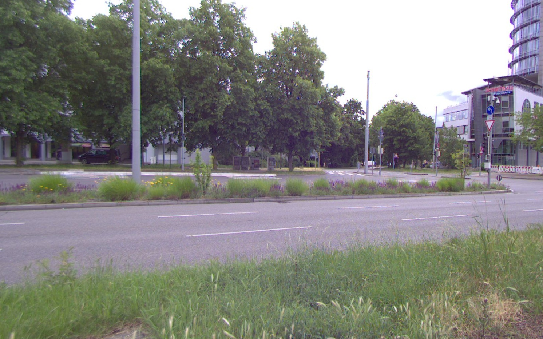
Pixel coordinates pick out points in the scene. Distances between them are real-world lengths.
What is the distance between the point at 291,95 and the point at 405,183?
53.0 feet

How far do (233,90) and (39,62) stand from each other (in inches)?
557

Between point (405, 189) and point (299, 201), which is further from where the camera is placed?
point (405, 189)

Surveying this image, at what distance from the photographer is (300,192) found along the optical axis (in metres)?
16.1

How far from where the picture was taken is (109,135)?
37.7 metres

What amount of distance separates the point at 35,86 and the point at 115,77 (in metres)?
5.36

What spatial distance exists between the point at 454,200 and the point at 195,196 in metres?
10.9

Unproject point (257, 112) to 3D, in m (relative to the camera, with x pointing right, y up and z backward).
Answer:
(-1.23, 4.95, -32.71)

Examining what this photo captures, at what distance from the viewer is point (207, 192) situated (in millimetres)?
14354

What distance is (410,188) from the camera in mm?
19218

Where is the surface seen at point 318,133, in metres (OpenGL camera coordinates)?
(4.79, 3.48, -36.07)

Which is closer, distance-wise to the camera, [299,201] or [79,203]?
[79,203]

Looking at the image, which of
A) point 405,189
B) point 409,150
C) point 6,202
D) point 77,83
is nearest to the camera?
point 6,202

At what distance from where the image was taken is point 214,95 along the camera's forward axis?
31.4 meters

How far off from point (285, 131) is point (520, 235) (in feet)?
95.0

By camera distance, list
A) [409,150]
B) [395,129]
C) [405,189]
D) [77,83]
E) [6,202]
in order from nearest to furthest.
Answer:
[6,202] → [405,189] → [77,83] → [409,150] → [395,129]

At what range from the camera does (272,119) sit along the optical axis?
3461 cm

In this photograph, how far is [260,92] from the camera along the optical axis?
33.3m

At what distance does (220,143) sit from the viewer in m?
35.5

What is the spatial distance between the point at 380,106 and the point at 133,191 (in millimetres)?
71436

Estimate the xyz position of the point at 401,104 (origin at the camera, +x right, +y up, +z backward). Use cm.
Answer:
(2353, 1116, -6296)

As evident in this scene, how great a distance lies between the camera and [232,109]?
32355 millimetres
